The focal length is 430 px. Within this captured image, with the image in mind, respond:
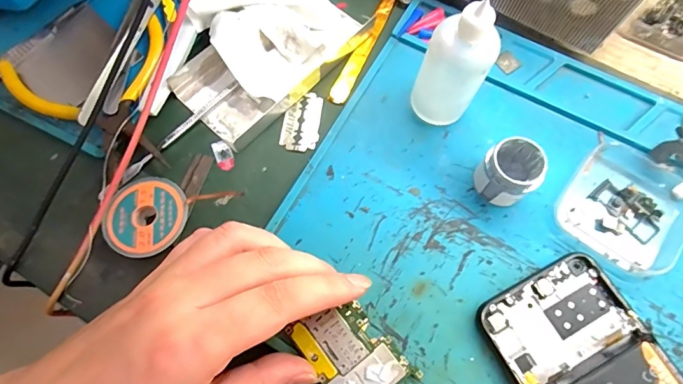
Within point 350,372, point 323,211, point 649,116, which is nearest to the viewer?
point 350,372

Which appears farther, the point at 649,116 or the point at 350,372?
the point at 649,116

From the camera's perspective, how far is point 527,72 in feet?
0.94

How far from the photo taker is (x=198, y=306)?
0.578ft

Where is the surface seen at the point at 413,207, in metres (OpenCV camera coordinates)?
(0.041, 0.009, 0.253)

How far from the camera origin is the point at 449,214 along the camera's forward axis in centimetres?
25.2

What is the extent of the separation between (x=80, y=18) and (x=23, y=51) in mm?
43

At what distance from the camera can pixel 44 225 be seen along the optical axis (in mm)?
238

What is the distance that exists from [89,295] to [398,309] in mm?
167

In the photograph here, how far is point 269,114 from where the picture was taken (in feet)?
0.88

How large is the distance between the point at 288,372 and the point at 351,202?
0.321ft

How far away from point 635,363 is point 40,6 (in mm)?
408

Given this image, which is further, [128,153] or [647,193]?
[647,193]

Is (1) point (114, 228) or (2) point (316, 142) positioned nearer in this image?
(1) point (114, 228)

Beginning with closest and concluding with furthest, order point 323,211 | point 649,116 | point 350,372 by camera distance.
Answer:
point 350,372 → point 323,211 → point 649,116

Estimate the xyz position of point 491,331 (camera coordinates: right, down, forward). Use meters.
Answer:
(0.076, 0.071, 0.224)

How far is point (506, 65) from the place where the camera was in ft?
0.94

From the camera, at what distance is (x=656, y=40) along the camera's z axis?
0.30 meters

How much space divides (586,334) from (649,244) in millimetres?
65

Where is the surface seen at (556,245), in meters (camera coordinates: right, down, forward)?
(0.120, 0.030, 0.247)

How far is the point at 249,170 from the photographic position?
26.1 cm

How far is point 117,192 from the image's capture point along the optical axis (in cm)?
23.9

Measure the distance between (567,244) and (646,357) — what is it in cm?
6.4
